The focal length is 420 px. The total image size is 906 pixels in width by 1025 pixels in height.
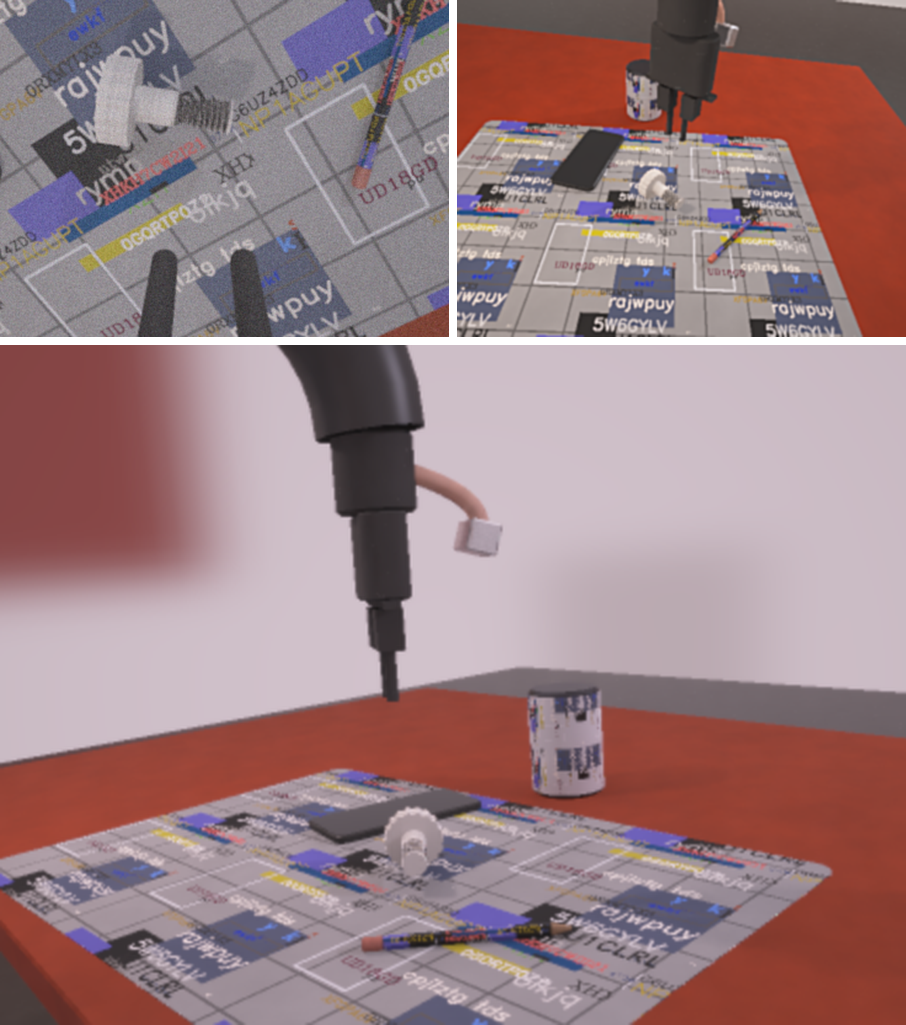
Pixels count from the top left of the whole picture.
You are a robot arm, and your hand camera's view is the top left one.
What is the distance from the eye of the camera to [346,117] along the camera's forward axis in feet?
0.849

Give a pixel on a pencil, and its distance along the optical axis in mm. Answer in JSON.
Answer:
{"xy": [394, 73], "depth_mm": 241}

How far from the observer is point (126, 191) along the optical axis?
0.271 metres

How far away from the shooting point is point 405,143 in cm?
26.7

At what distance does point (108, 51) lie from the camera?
0.236 m

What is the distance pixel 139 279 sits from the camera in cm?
29.8

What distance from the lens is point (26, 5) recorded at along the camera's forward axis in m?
0.224

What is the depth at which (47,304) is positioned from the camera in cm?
30.3

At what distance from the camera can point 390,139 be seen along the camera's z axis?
266 mm

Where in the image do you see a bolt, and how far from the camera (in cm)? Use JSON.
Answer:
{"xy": [148, 105], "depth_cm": 21.6}
